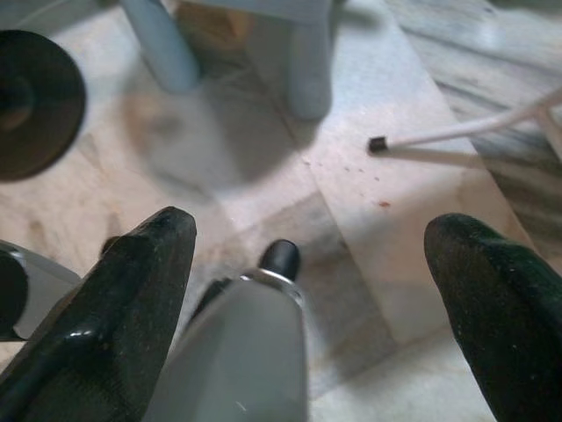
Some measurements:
1. Estimate, in the real 3D scene, the distance from the spot at pixel (x=396, y=298) to the spot at pixel (x=71, y=54).
A. 468 mm
B. 1325 mm
C. 788 mm
D. 2230 mm
C.
2. Tell me if the spot at pixel (x=396, y=298) is nearer to the camera than 200 mm.
A. No
B. Yes
A.
3. The spot at pixel (x=169, y=302) is less than 40 mm from camera, true?
A. No
B. Yes
A.
4. the depth at the spot at pixel (x=387, y=258)?
A. 343 mm
B. 628 mm
C. 187 mm
D. 1150 mm
B.
5. Need depth of the spot at pixel (x=112, y=51) from the camera.
A. 714 mm
B. 370 mm
A.
6. Give the depth of the spot at pixel (x=71, y=54) relative to the camera.
A. 1023 mm
B. 721 mm
C. 508 mm
D. 1452 mm
B.
